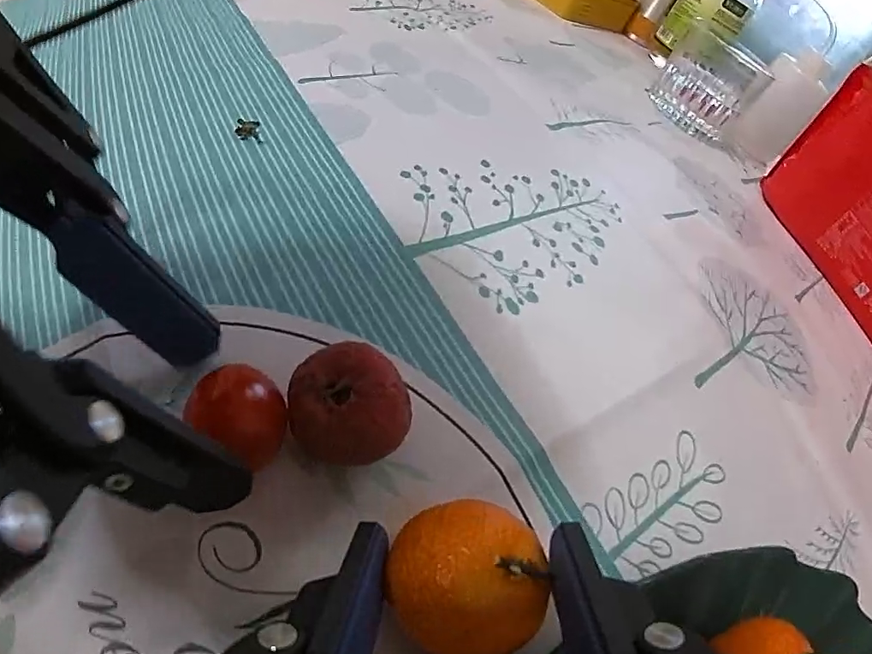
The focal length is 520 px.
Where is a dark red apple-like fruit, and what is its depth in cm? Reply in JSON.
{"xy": [345, 400], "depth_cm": 12.4}
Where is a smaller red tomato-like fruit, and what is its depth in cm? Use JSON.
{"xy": [235, 403], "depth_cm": 11.8}
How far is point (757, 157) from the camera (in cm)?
40.2
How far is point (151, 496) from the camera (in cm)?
8.3
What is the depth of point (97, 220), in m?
0.092
